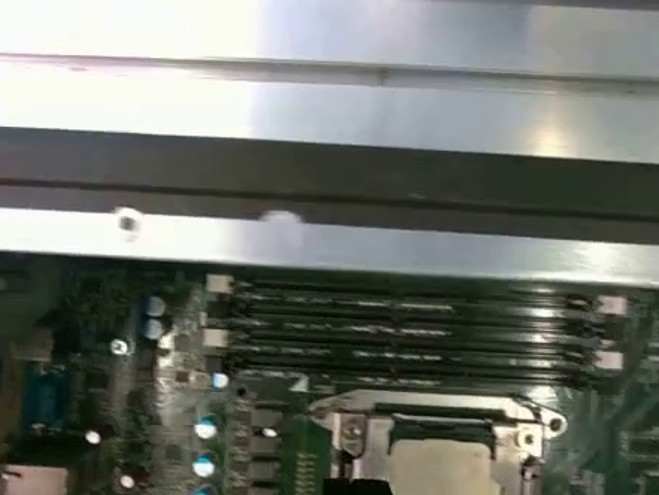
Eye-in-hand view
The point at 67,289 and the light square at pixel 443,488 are 0.17 m apart.
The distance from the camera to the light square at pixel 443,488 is 0.23 m.
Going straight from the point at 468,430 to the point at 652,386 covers 0.08 m.
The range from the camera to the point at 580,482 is 0.24 m.
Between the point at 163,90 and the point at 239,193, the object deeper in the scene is the point at 163,90.
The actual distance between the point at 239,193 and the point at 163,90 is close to 0.19 m.
